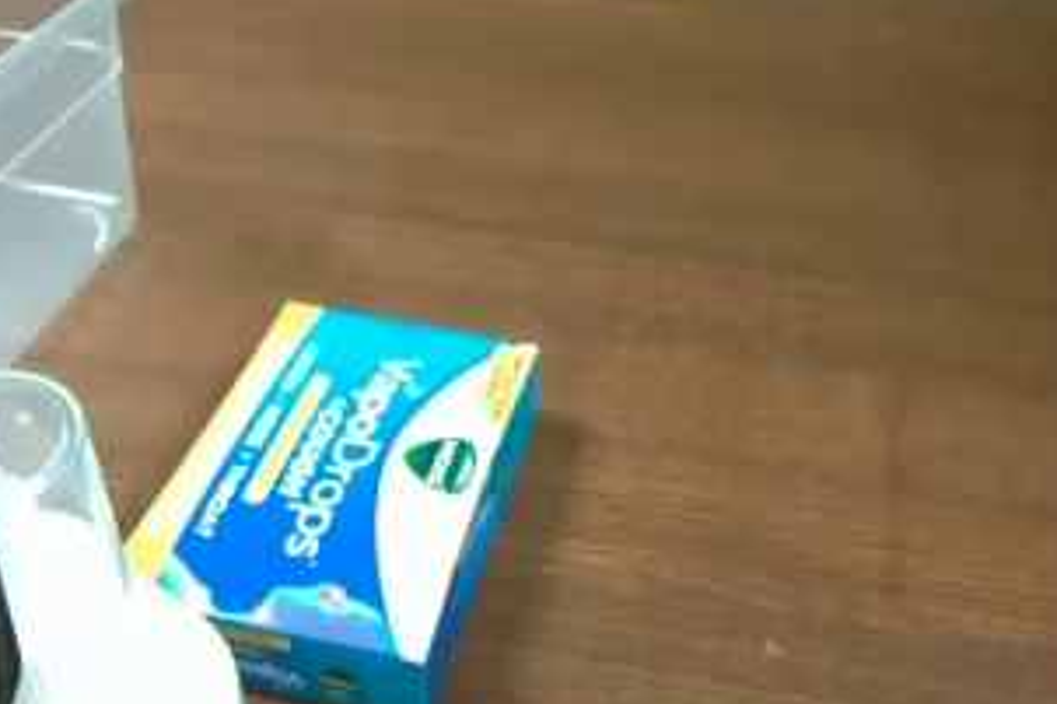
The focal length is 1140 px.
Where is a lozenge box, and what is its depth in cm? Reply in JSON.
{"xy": [323, 520], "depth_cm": 28.1}
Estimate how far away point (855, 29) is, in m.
0.606
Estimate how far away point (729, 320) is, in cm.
40.1
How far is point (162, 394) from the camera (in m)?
0.355
